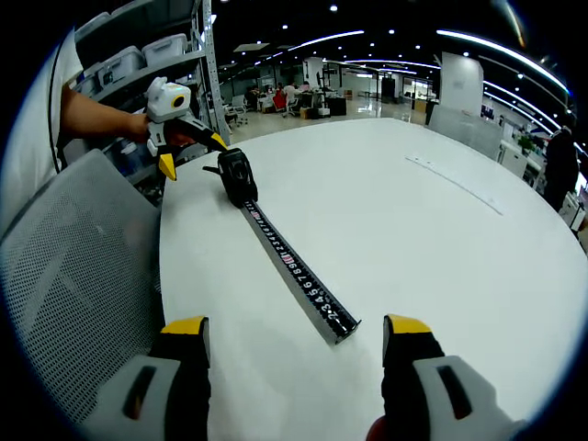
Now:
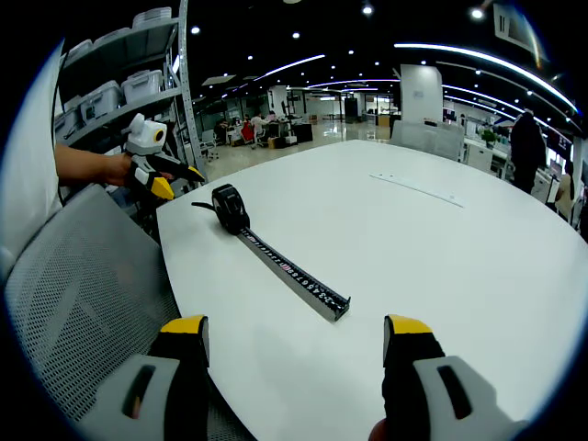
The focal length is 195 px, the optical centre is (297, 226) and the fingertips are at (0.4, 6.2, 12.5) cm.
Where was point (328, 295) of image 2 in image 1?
[333, 308]
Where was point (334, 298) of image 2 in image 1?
[341, 314]
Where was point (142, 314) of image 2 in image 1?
[127, 288]
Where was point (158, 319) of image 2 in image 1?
[142, 293]
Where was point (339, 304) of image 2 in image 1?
[345, 324]
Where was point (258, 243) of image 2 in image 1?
[262, 221]
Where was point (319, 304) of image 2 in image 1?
[319, 320]
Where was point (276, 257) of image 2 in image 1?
[279, 243]
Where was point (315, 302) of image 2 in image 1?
[314, 316]
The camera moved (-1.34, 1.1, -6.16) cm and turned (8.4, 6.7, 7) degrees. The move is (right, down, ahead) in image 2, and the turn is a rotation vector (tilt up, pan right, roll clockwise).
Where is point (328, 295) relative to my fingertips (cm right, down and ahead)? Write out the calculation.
In image 1: (333, 308)
Lens distortion: small
Corrected for the turn = (333, 308) rotated by (-8.4, -6.7, -7) degrees = (324, 338)
Disparity in y = 338 − 295 = 43 px
Pixels from centre = 338 − 226 = 112 px
Depth = (focal length × move down − pixels from centre × move ahead) / disparity = (195 × 1.1 − 112 × (-6.16)) / 43 = (214.5 − (-689.92)) / 43 = 904.42 / 43 = 21.0 cm
Right of the camera ≈ 3.5 cm
Down from the camera ≈ 7.8 cm
Offset = (right, down, depth) − fingertips = (3.5, 7.8, 21.0) − (0.4, 6.2, 12.5) = (3.1, 1.6, 8.5) cm
Is that point where the fingertips would close? no
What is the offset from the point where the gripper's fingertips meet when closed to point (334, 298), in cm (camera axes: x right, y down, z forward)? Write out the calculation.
In image 1: (341, 314)
Lens distortion: small
Corrected for the turn = (341, 314) rotated by (-8.4, -6.7, -7) degrees = (333, 343)
Disparity in y = 343 − 298 = 45 px
Pixels from centre = 343 − 226 = 117 px
Depth = (focal length × move down − pixels from centre × move ahead) / disparity = (195 × 1.1 − 117 × (-6.16)) / 45 = (214.5 − (-720.72)) / 45 = 935.22 / 45 = 20.8 cm
Right of the camera ≈ 4.3 cm
Down from the camera ≈ 8.1 cm
Offset = (right, down, depth) − fingertips = (4.3, 8.1, 20.8) − (0.4, 6.2, 12.5) = (3.9, 1.9, 8.3) cm
Is that point where the fingertips would close? no
